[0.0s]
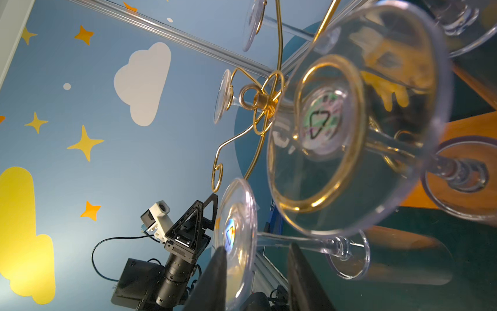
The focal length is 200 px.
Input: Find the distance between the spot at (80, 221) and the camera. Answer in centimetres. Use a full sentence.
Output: Relative to the camera, the spot at (80, 221) sits at a depth of 66.6 cm.
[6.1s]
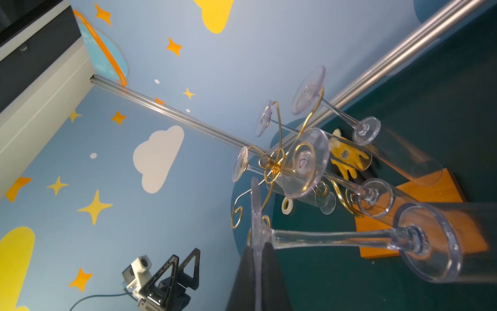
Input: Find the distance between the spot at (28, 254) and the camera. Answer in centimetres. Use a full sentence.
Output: The distance between the lens and the spot at (28, 254) is 64.1 cm.
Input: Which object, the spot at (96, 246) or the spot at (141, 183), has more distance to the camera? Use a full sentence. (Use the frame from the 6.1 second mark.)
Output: Between the spot at (96, 246) and the spot at (141, 183), the greater distance from the camera belongs to the spot at (141, 183).
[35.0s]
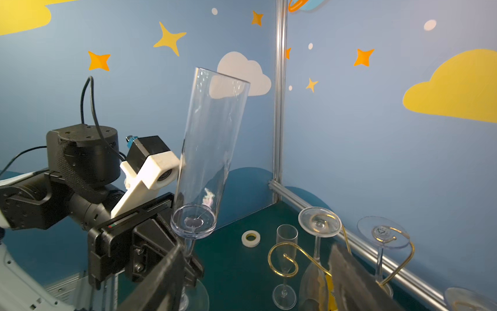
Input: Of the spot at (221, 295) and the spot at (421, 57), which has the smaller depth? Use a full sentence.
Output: Of the spot at (221, 295) and the spot at (421, 57), the camera is closer to the spot at (421, 57).
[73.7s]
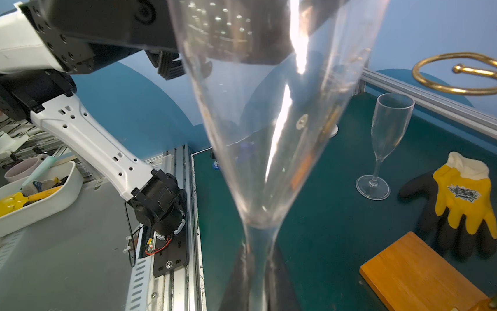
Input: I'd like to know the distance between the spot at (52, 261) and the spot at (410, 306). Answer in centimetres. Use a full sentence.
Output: The spot at (52, 261) and the spot at (410, 306) sit about 72.6 cm from each other.
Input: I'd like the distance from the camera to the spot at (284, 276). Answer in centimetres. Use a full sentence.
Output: The camera is separated from the spot at (284, 276) by 7.4 cm.
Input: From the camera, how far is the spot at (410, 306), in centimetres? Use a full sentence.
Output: The distance between the lens and the spot at (410, 306) is 29.1 cm.
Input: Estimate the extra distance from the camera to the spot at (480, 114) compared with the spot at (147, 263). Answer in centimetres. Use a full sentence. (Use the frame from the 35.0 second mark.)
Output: The camera's distance to the spot at (480, 114) is greater than its distance to the spot at (147, 263) by 18.1 cm.
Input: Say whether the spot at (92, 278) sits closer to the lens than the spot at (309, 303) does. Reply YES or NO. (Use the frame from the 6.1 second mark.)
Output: NO.
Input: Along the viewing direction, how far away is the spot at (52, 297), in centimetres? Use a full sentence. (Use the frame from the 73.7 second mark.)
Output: The spot at (52, 297) sits 43.3 cm from the camera.
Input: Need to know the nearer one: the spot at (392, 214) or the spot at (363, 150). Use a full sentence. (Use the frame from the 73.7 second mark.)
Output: Looking at the spot at (392, 214) and the spot at (363, 150), what sits nearer the lens is the spot at (392, 214).
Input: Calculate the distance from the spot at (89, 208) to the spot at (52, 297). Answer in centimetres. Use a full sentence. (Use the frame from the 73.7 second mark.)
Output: The 3D distance between the spot at (89, 208) and the spot at (52, 297) comes to 21.8 cm.
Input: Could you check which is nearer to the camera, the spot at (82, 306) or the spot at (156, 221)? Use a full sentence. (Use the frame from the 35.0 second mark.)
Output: Looking at the spot at (82, 306) and the spot at (156, 221), what sits nearer the lens is the spot at (156, 221).
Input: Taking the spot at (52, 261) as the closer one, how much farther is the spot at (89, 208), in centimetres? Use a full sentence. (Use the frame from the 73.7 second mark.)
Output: The camera's distance to the spot at (89, 208) is greater than its distance to the spot at (52, 261) by 10.3 cm.
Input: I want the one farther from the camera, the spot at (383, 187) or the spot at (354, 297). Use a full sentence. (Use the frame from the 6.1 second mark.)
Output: Given the spot at (383, 187) and the spot at (354, 297), the farther one from the lens is the spot at (354, 297).
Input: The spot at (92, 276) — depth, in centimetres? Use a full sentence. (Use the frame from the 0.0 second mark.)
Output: The camera sees the spot at (92, 276) at a depth of 67.6 cm.
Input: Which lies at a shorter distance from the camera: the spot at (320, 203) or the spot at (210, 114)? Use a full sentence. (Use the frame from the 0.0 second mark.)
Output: The nearer to the camera, of the spot at (320, 203) and the spot at (210, 114), is the spot at (320, 203).
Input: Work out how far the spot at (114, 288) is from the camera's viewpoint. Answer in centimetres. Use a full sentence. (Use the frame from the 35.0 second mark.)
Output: By my estimate, the spot at (114, 288) is 63.6 cm from the camera.
